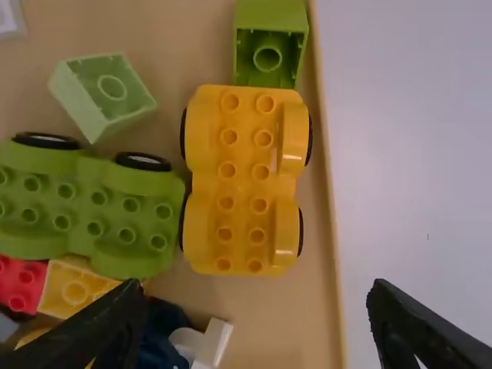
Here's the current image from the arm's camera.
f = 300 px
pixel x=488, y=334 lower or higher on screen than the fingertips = lower
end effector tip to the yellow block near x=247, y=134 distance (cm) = 7.7
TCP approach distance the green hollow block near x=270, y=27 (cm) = 7.8
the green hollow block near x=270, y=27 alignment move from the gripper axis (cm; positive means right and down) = [0.8, -7.8]
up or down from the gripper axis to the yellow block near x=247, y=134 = up
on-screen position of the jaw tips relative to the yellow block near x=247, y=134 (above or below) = below
